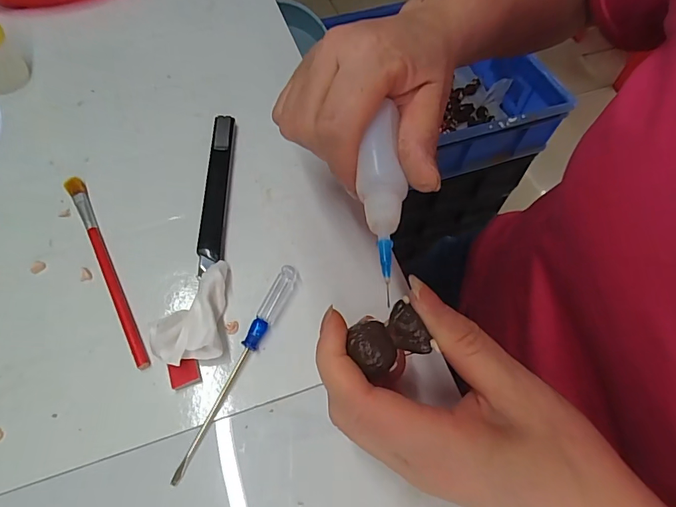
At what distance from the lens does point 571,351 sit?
0.236 metres

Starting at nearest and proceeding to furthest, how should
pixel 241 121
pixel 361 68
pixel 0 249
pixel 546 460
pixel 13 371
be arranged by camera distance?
pixel 546 460
pixel 361 68
pixel 13 371
pixel 0 249
pixel 241 121

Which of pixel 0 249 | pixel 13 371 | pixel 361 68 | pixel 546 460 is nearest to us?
pixel 546 460

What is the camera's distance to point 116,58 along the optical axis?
0.353 meters

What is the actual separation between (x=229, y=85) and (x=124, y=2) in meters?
0.144

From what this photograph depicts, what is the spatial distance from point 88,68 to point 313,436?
13.07 inches

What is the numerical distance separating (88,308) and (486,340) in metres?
0.221

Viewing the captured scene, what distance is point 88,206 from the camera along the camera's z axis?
282 millimetres

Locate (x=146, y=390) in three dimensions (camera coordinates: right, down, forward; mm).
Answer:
(-104, 74, 233)

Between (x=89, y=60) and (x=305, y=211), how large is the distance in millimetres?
229

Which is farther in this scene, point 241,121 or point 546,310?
point 241,121

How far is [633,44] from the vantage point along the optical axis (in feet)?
0.954

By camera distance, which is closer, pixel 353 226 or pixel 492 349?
pixel 492 349

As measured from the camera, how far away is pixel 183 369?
23.1 cm

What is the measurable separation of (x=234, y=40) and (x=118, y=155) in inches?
5.95

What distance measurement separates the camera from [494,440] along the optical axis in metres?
0.165

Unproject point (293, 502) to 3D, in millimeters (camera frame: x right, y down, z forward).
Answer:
(-22, 122, 210)

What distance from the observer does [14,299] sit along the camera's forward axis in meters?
0.254

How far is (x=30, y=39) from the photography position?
351 millimetres

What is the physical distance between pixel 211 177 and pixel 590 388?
262 mm

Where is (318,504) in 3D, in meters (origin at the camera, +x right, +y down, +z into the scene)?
(-0.010, 0.123, 0.211)

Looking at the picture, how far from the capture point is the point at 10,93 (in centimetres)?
33.1

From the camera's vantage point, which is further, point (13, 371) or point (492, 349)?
point (13, 371)
